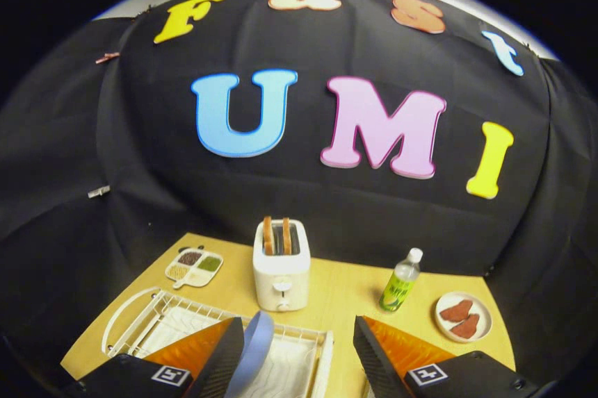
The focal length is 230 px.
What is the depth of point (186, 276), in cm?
55.1
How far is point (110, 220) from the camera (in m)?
0.694
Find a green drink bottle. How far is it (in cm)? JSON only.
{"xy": [407, 270], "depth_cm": 44.5}
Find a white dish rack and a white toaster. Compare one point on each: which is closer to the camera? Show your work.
White dish rack: pixel (289, 394), depth: about 30.0 cm
White toaster: pixel (280, 269), depth: about 42.8 cm
Compare the depths: 30.0 < 42.8
Answer: white dish rack
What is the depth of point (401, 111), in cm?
51.4
